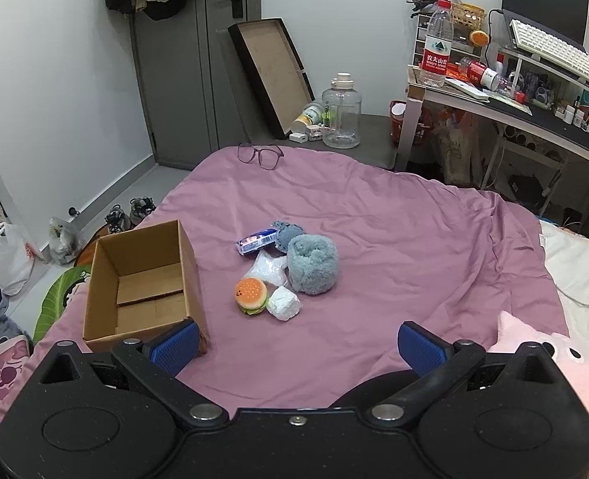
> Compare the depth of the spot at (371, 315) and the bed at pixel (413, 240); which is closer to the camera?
spot at (371, 315)
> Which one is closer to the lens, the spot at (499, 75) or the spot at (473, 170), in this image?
spot at (499, 75)
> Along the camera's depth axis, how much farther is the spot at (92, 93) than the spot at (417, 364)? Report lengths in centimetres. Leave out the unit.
106.6
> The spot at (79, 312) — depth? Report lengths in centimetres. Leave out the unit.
44.3
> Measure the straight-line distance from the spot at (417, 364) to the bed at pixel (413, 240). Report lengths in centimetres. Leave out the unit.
48.5
